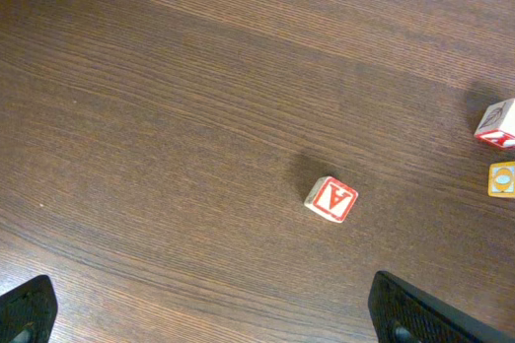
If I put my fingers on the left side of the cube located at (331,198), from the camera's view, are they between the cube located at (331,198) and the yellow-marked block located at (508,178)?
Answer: no
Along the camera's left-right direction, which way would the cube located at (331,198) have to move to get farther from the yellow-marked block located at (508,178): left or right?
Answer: left
